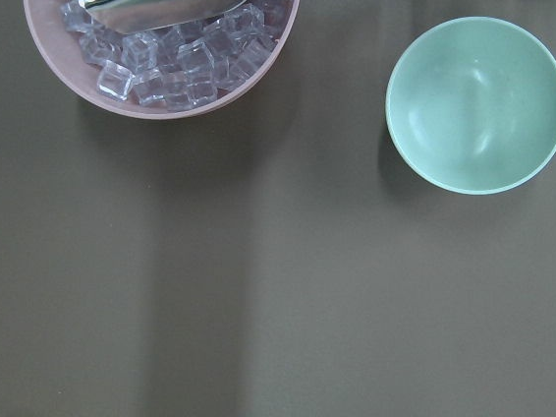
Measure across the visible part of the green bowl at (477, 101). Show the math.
Real span ≈ 13.7 cm
Edge pixels: (476, 17), (476, 194)
Span in the image = 194 − 17 = 177 px
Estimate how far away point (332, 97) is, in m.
0.410
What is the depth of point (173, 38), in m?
0.354
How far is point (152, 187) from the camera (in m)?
0.415
